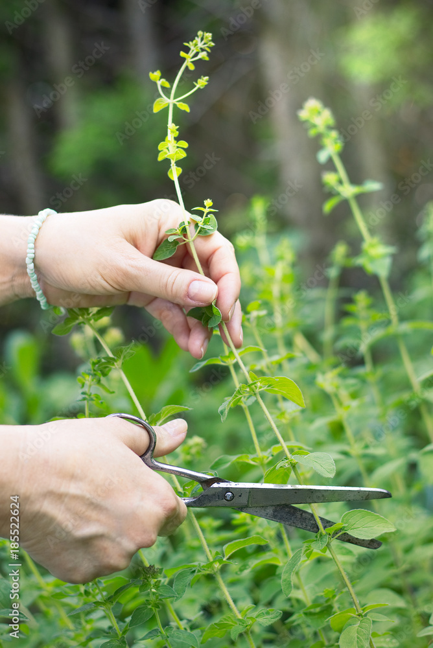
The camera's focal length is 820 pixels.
> Using depth, how far is the plant stem at column 294, row 470 from the scissors at column 263, row 495?
1 inch.
> Find the depth of the scissors at column 263, row 495.
A: 37 inches
B: 132 inches
C: 19 inches
D: 70 inches
C
> Which of the surface at column 93, row 227 and the surface at column 101, row 464 is at the front, depth-wise?
A: the surface at column 101, row 464
B: the surface at column 93, row 227
A
> How far does the beaded bracelet at column 32, row 257 lie from the point of view of this shot?
A: 49 inches
B: 22 inches
B
